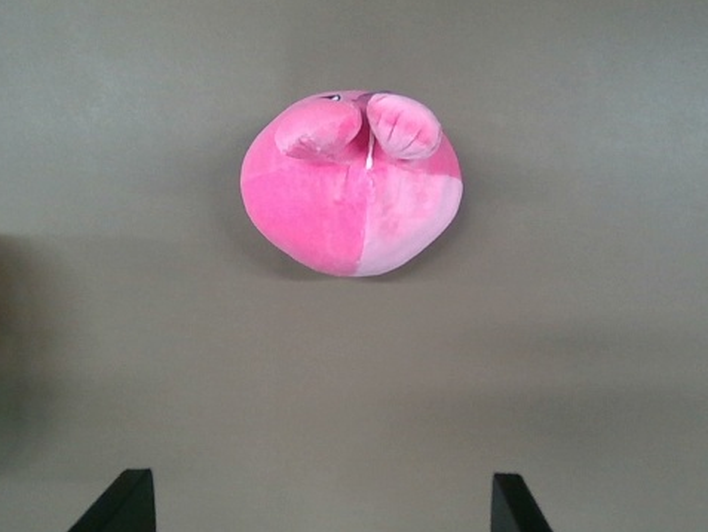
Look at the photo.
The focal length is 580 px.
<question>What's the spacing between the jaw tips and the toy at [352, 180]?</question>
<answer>approx. 29.1 cm</answer>
